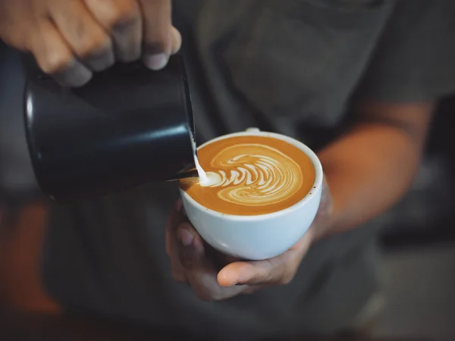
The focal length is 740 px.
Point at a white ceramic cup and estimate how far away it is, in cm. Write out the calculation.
Pixel: (262, 225)
Edge pixels: (205, 240), (321, 189)
Size in the image = √((321 - 205)² + (240 - 189)²) = 127 px
Physical size ≈ 8.7 cm
Depth = focal length × physical size / size in the image = 740 × 8.7 / 127 = 50.7 cm
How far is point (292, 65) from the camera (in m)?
0.665
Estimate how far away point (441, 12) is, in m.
0.673
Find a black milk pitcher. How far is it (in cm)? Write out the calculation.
Pixel: (111, 131)
Edge pixels: (29, 146), (191, 114)
Size in the image = √((191 - 29)² + (146 - 114)²) = 165 px
Physical size ≈ 11.1 cm
Depth = focal length × physical size / size in the image = 740 × 11.1 / 165 = 49.8 cm
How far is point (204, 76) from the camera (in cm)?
67.2
